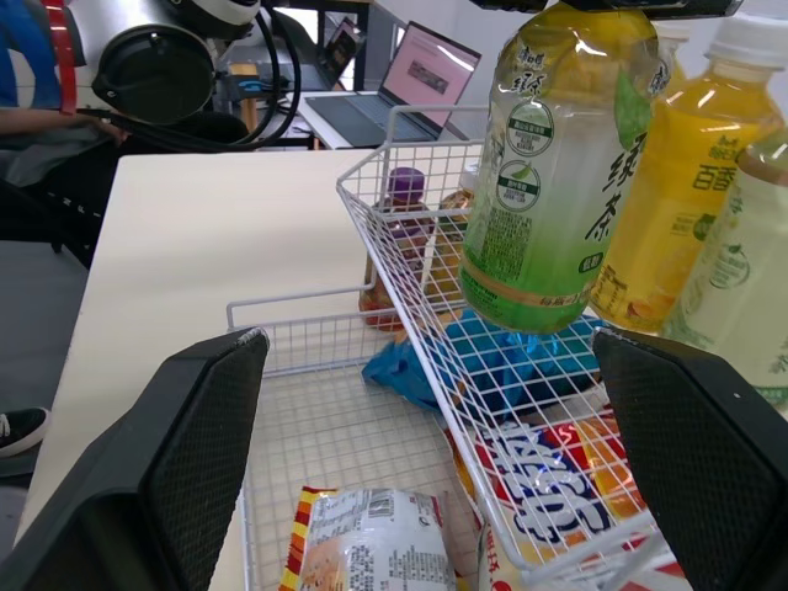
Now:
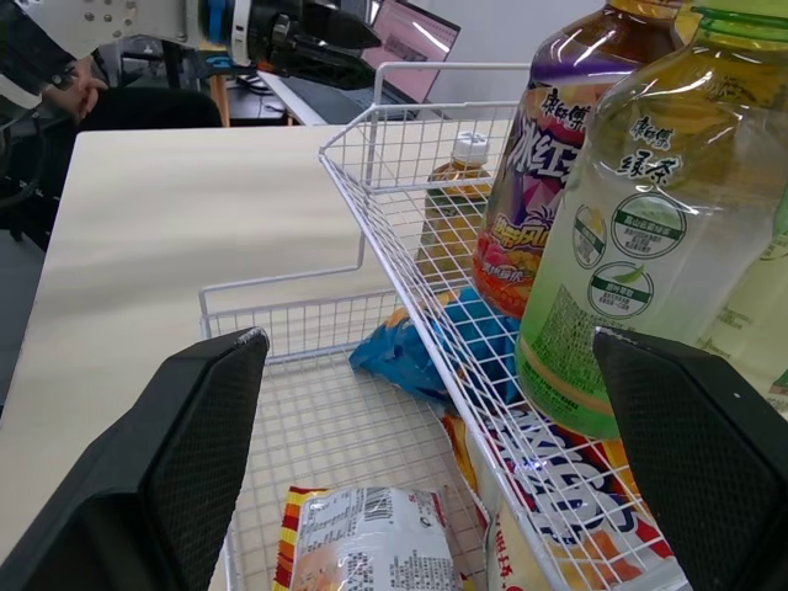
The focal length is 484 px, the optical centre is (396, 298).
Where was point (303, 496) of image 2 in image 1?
[314, 495]
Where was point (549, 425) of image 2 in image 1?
[537, 435]
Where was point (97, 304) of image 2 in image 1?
[135, 315]
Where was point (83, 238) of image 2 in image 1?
[123, 254]
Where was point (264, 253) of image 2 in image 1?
[286, 271]
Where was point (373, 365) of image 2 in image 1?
[383, 377]
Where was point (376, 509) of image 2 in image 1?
[379, 507]
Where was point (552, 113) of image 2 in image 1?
hidden
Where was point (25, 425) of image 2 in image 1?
[70, 422]
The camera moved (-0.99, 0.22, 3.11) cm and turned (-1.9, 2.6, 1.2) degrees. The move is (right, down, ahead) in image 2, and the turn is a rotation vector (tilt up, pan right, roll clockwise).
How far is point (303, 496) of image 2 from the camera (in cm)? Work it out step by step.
In image 1: (314, 495)
Lens distortion: small
Without the rotation = (314, 495) rotated by (1.9, -2.6, -1.2) degrees = (296, 480)
Parallax in y = 480 - 496 = -16 px
Pixels from centre = 480 - 298 = 182 px
Depth = (focal length · move down - pixels from centre · move ahead) / parallax = (484 · 0.22 - 182 · 3.11) / (-16) = (106.48 - 566.02) / (-16) = -459.54 / (-16) = 28.7 cm
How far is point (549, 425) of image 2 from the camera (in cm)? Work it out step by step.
In image 1: (537, 435)
Lens distortion: small
Without the rotation = (537, 435) rotated by (1.9, -2.6, -1.2) degrees = (515, 414)
Parallax in x = 515 - 549 = -34 px
Pixels from centre = 515 - 396 = 119 px
Depth = (focal length · move right - pixels from centre · move ahead) / parallax = (484 · (-0.99) - 119 · 3.11) / (-34) = (-479.16 - 370.09) / (-34) = -849.25 / (-34) = 25.0 cm
